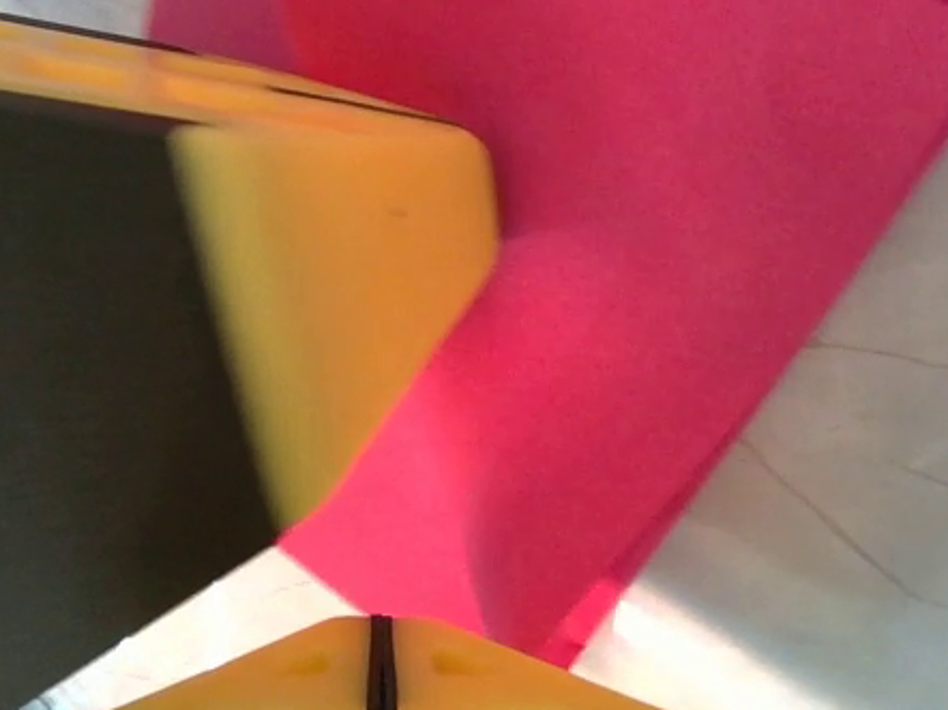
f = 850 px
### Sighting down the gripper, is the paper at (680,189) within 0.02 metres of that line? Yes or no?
no

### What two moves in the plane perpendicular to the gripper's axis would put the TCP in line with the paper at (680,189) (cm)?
The alignment correction needed for the paper at (680,189) in the gripper's own frame is 2.7 centimetres right and 5.1 centimetres up.

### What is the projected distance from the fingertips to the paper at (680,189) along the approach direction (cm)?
Moving straight along its axis, the tool tip reaches the level of the paper at (680,189) after 0.9 centimetres.

